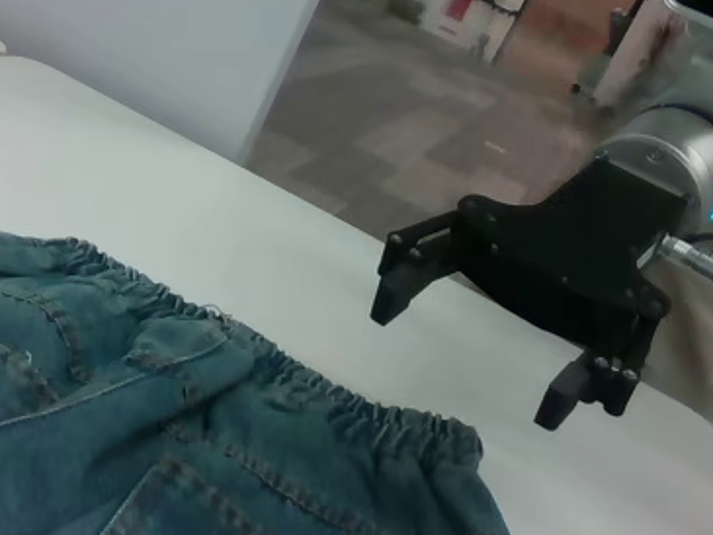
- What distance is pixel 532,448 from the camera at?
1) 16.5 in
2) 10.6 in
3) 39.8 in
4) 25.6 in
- 4
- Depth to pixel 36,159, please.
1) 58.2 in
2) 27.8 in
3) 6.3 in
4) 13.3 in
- 2
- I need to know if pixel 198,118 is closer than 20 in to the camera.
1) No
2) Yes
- 1
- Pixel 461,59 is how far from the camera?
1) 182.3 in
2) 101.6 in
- 1
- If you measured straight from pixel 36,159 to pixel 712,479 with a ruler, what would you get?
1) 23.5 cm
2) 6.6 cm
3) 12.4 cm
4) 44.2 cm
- 4
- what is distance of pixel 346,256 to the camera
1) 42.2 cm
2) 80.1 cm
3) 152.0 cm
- 2
